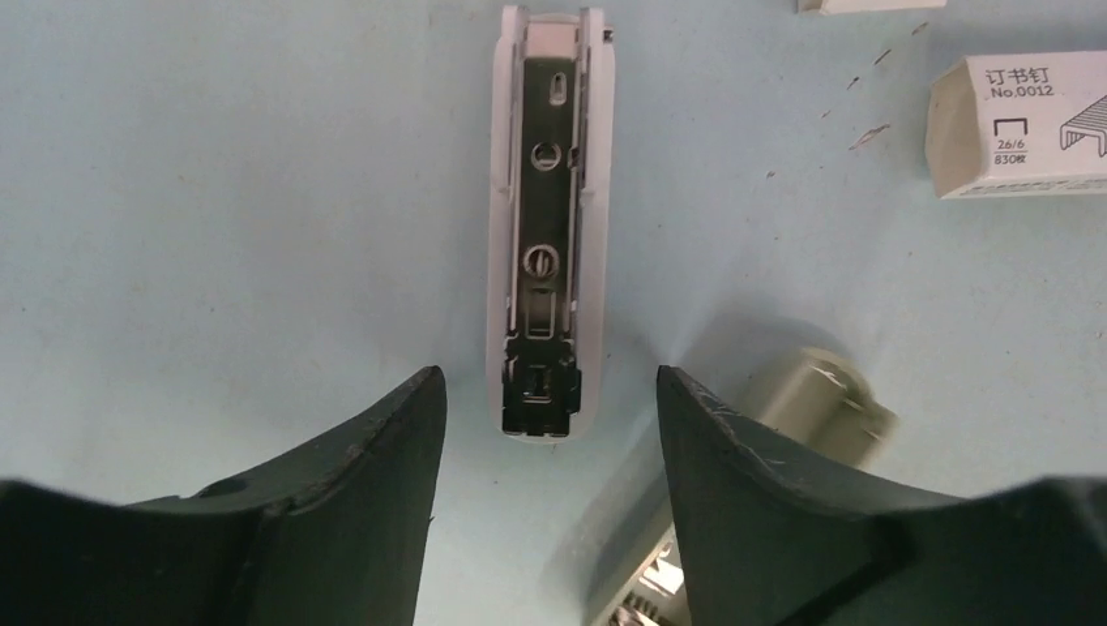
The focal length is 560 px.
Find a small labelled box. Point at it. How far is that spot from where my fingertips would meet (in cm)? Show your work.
Where the fingertips would meet: at (550, 382), depth ~ 14.9 cm
Small labelled box: at (1016, 118), depth ~ 12.4 cm
Ahead = object depth - fingertip depth = 12.4 - 14.9 = -2.5 cm
Right of the fingertips ~ 10.4 cm
Down from the fingertips ~ -6.2 cm
Distance = sqrt(ahead**2 + right**2 + down**2) = sqrt((-2.5)**2 + 10.4**2 + (-6.2)**2) = 12.4 cm
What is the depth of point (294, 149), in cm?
14.9
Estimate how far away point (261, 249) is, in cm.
15.2
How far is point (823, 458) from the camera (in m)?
0.09
